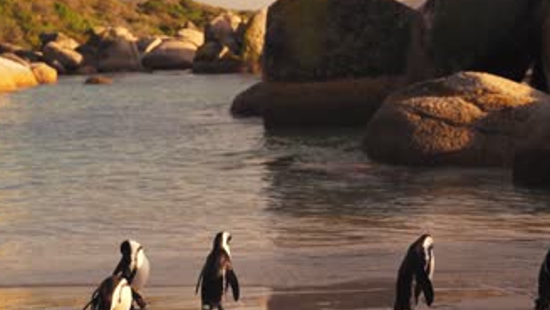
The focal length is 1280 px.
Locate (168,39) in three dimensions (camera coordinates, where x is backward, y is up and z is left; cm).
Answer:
(-7986, 715, 656)

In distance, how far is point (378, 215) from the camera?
50.8 ft

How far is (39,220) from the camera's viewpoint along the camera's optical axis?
16235mm

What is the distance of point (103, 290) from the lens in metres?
8.41

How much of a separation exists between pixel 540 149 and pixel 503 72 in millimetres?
7943

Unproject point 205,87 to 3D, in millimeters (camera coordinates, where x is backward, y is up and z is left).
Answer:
(-51744, 2690, 2781)

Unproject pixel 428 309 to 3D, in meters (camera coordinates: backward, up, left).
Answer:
(-9.41, -1.14, -1.13)

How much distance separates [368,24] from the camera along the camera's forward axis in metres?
28.0

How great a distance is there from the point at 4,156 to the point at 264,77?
6.98 m

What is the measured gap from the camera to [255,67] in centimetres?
6373

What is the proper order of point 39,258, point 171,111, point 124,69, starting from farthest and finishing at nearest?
point 124,69
point 171,111
point 39,258

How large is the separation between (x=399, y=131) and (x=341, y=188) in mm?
2405

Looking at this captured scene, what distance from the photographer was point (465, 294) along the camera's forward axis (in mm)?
10374

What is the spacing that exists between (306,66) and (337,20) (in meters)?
1.27

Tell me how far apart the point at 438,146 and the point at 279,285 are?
906 centimetres

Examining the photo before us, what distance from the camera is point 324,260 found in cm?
1239

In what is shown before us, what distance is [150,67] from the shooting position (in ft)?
244

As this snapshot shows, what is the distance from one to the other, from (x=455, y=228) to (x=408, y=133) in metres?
5.96

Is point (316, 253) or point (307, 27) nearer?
point (316, 253)

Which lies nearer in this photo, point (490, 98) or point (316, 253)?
point (316, 253)

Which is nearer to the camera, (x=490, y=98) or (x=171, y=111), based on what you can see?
(x=490, y=98)

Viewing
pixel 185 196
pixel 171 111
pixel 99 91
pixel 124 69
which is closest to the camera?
pixel 185 196

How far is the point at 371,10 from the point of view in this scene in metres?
28.1
